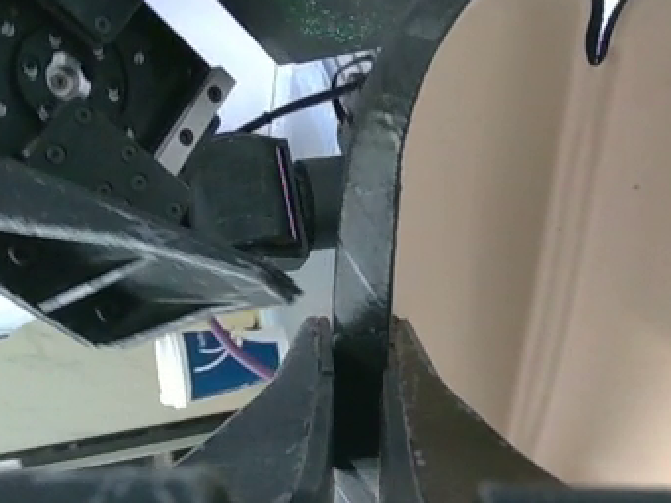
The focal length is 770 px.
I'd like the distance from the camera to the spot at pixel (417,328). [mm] Around 132 millimetres
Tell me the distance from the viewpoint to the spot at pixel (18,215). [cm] Around 18.9 centimetres
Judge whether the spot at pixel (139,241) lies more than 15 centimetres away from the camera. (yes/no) Yes
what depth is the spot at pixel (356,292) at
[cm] Around 11.0 centimetres
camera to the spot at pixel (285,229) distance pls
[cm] Around 47.5 centimetres
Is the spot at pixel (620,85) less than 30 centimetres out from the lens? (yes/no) Yes
